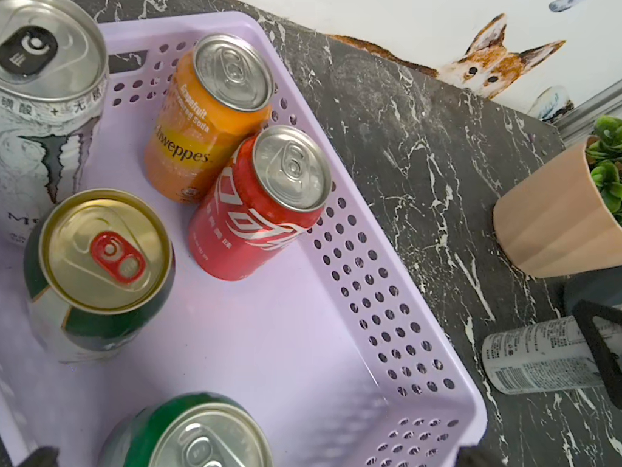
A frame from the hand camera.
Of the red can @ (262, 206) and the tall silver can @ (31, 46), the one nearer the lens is the tall silver can.
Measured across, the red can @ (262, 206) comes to 2.4 inches.
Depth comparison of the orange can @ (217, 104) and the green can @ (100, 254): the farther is the orange can.
